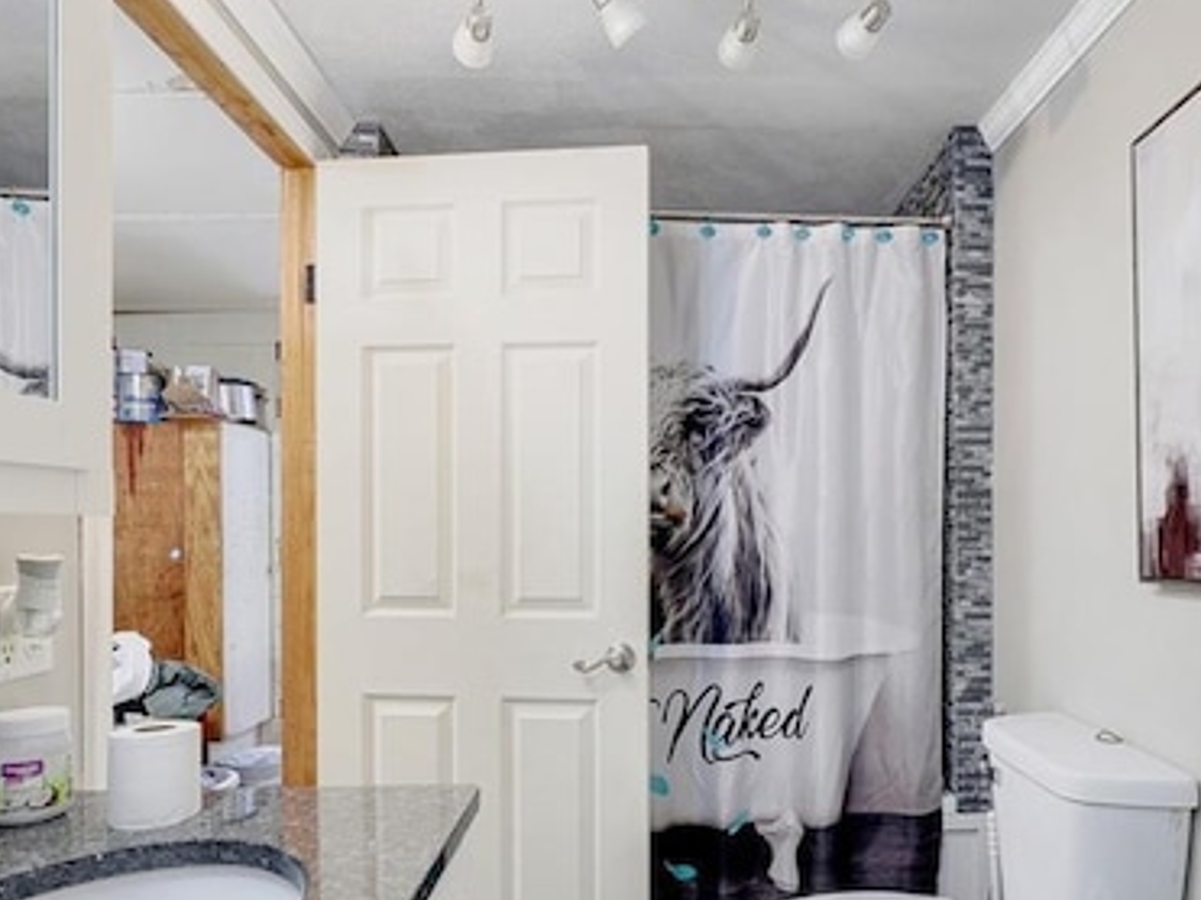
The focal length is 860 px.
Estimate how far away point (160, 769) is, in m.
0.955
